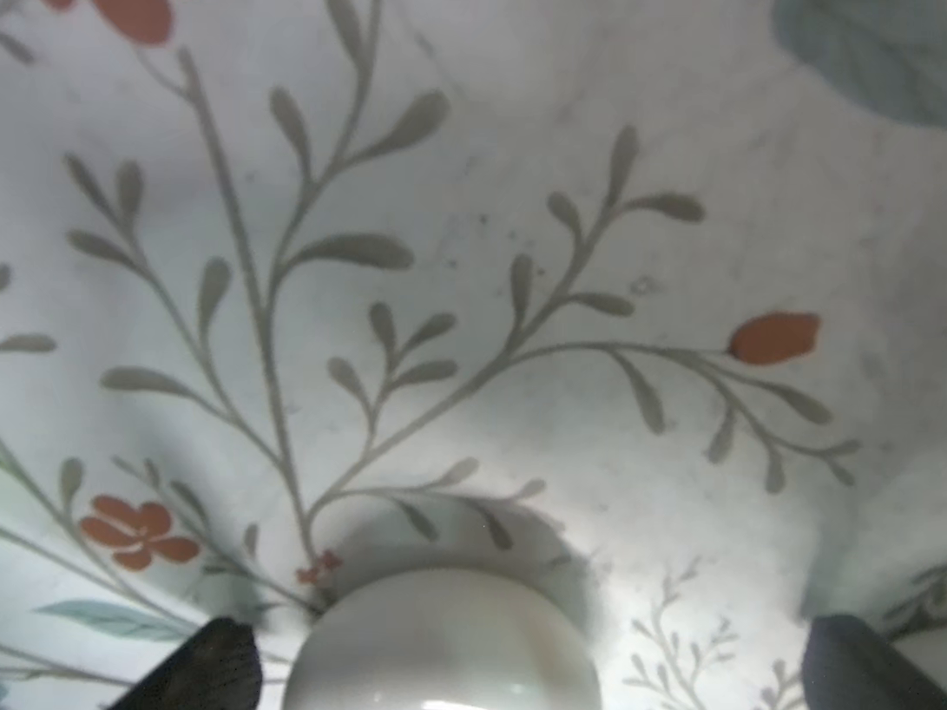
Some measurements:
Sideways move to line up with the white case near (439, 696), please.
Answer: Left by 0.012 m
